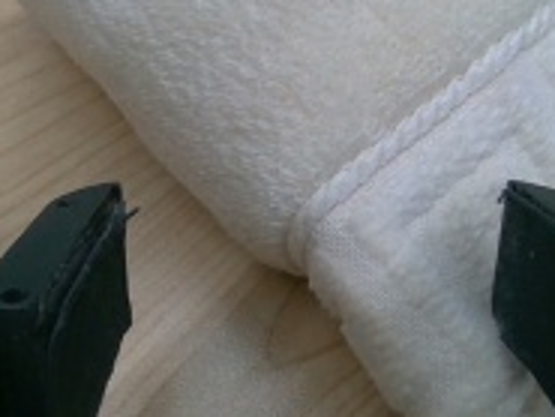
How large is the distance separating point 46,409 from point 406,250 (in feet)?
0.20

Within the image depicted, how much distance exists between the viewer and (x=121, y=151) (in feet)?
0.52

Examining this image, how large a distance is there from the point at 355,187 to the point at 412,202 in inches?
0.69

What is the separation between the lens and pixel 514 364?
0.10m

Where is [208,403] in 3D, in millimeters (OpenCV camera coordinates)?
(-14, 39, 132)

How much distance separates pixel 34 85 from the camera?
168 mm

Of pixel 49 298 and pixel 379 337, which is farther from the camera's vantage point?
pixel 379 337

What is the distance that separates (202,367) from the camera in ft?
0.44

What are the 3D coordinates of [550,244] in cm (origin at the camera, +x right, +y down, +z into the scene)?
(3.6, 0.5, 8.8)

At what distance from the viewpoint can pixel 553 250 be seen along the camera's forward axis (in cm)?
8.7

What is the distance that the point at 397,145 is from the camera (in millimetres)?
126

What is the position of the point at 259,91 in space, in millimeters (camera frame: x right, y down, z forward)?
(-4, -23, 126)

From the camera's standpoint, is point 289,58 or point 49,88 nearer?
point 289,58

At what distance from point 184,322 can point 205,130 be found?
1.65 inches

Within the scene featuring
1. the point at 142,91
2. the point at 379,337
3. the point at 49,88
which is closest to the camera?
the point at 379,337

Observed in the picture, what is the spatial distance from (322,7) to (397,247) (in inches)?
2.10

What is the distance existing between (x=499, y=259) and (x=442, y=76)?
1.79 inches

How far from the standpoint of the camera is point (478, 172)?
0.12 meters

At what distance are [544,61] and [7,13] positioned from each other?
0.463 feet

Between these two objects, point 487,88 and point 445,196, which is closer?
point 445,196

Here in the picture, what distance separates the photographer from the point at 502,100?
5.36 inches

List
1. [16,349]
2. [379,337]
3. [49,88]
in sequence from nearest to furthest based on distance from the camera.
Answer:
1. [16,349]
2. [379,337]
3. [49,88]

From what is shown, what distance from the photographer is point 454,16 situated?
0.444ft
